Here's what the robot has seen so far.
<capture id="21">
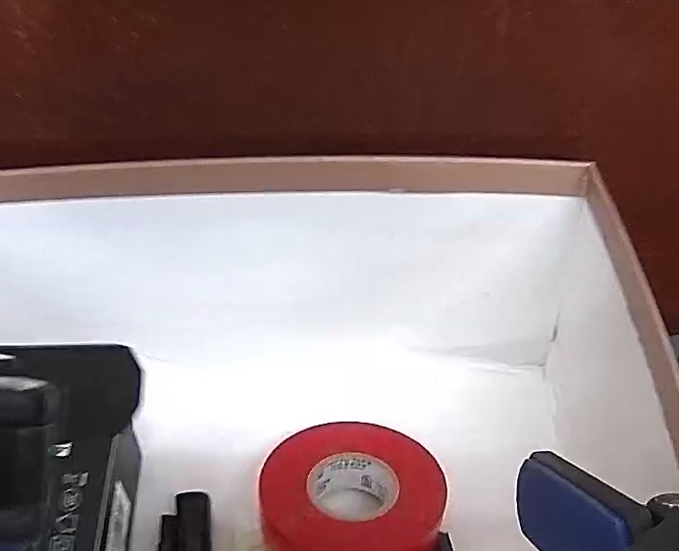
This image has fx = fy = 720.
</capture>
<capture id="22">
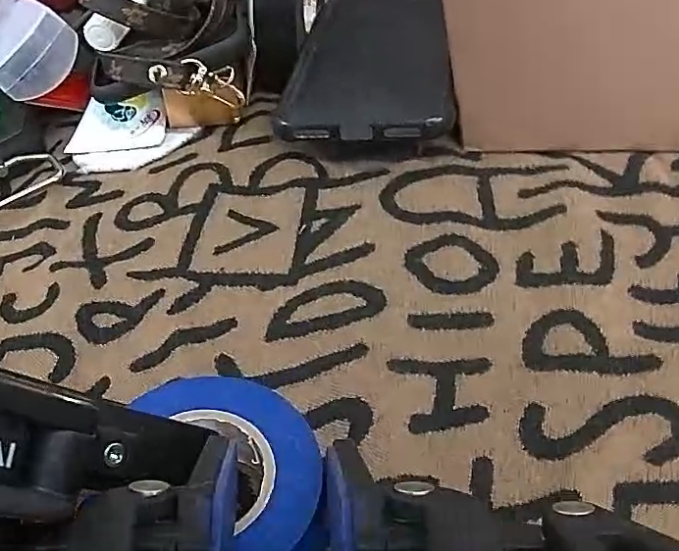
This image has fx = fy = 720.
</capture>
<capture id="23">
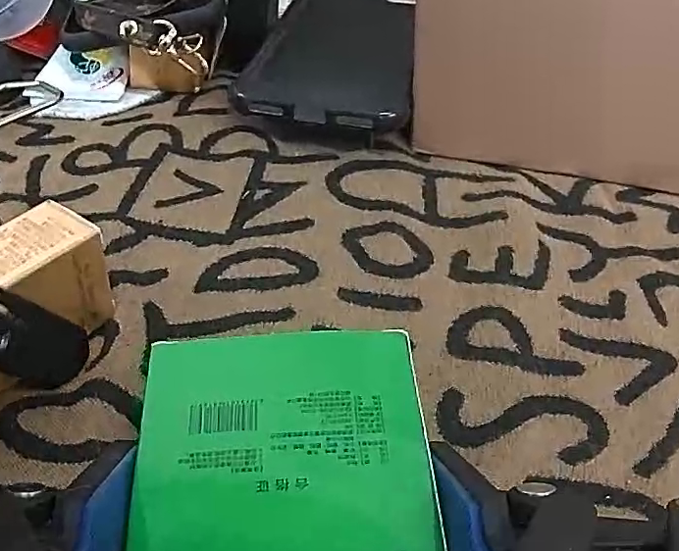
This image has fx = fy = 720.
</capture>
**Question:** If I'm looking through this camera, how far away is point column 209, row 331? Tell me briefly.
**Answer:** Point column 209, row 331 sits about 19.8 centimetres away.

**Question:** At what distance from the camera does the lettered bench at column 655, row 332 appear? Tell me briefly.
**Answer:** It's 20.6 centimetres away.

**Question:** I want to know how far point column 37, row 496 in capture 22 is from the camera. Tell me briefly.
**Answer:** Around 9.3 centimetres.

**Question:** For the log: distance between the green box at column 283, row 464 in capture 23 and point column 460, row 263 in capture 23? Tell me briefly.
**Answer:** I'd say 12.0 centimetres.

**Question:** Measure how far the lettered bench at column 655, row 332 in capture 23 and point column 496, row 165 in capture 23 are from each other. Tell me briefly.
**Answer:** Approximately 10.1 centimetres.

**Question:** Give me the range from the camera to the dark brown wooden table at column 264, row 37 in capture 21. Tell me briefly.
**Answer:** Depth: 26.0 centimetres.

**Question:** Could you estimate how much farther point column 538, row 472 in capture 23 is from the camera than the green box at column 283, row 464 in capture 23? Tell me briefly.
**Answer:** Looks like 4.2 centimetres.

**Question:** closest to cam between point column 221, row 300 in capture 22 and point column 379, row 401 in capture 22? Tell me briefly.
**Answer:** Looks like point column 379, row 401 in capture 22.

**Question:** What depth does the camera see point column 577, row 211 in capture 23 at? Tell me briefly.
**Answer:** That's 25.4 centimetres.

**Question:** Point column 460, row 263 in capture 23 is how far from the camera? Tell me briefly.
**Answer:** 22.7 centimetres or so.

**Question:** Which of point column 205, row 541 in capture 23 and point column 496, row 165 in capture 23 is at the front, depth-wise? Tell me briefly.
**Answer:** Going with point column 205, row 541 in capture 23.

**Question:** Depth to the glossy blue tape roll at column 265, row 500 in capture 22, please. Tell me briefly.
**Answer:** 13.2 centimetres.

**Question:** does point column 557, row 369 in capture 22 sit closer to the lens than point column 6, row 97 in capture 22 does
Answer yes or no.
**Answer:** yes

